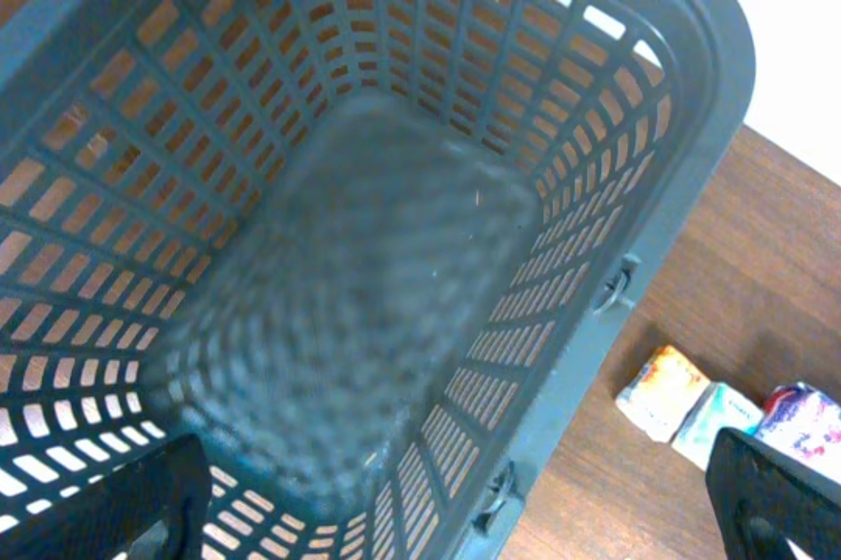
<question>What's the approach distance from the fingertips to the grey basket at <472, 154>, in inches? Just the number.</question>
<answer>16.4</answer>
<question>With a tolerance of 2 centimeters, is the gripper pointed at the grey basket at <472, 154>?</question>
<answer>No.</answer>
